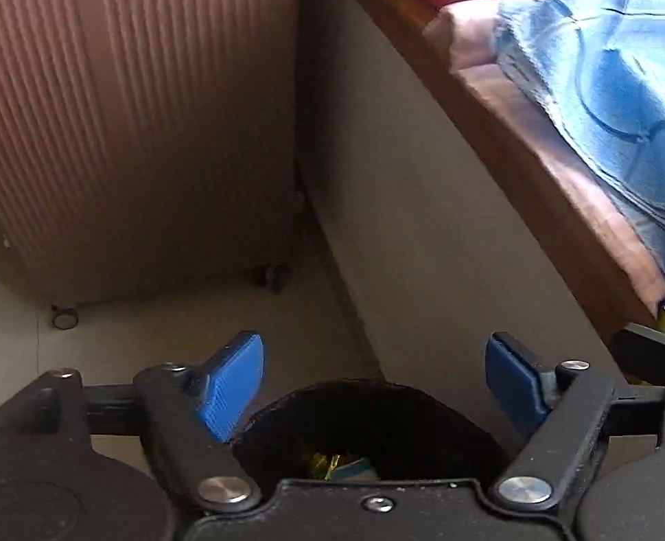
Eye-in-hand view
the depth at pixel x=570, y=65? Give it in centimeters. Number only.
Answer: 27.9
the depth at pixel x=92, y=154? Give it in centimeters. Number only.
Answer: 62.4
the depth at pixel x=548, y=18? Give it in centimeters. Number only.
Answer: 28.0
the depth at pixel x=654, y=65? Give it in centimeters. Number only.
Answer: 33.7
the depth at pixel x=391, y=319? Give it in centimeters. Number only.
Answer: 73.7
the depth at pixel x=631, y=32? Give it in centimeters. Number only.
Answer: 34.1
